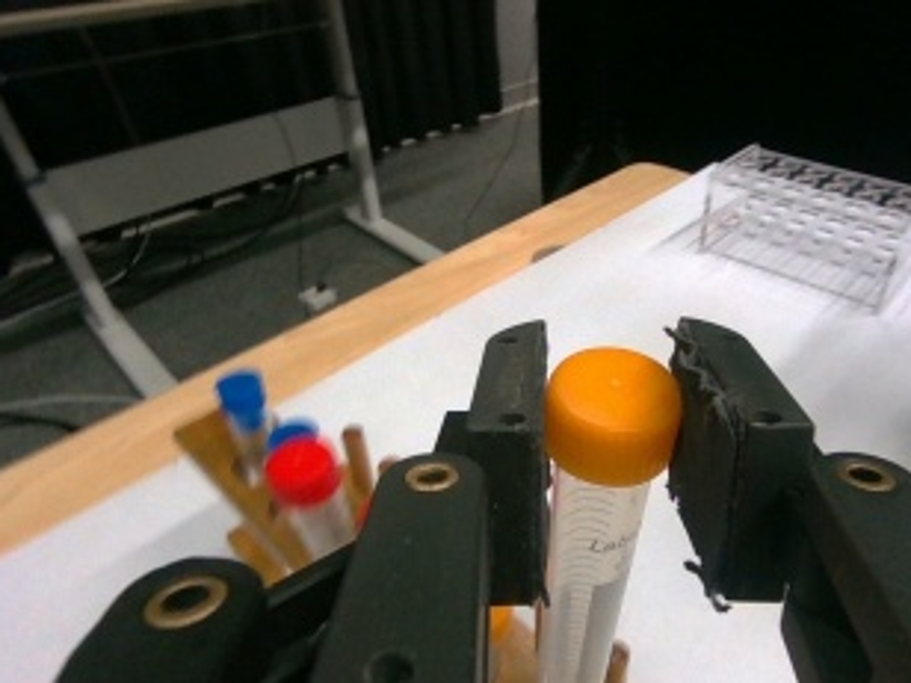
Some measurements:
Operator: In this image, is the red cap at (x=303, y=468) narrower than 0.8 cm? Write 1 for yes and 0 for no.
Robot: 0
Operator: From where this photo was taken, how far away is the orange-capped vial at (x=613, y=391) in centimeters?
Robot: 9.4
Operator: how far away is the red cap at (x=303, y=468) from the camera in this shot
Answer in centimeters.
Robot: 18.9
